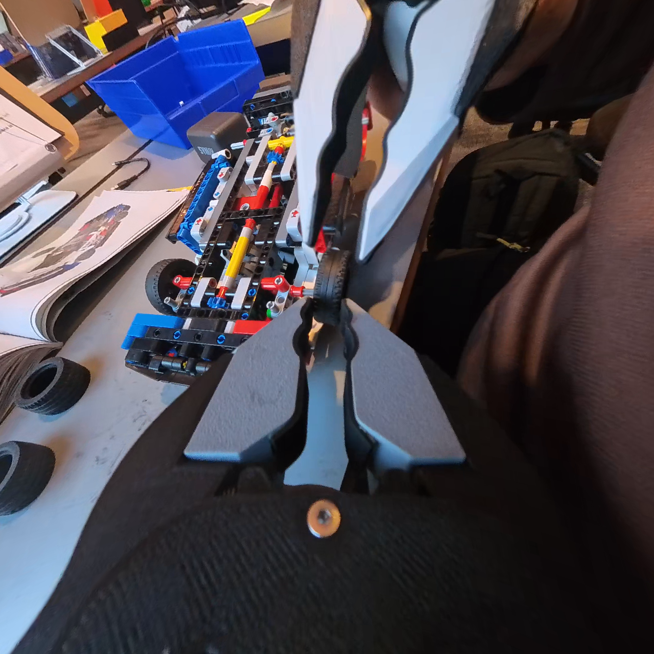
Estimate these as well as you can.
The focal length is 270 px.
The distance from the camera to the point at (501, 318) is 166 millimetres.
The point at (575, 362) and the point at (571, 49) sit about 198 millimetres from each other.
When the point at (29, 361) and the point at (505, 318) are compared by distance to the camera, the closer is the point at (505, 318).
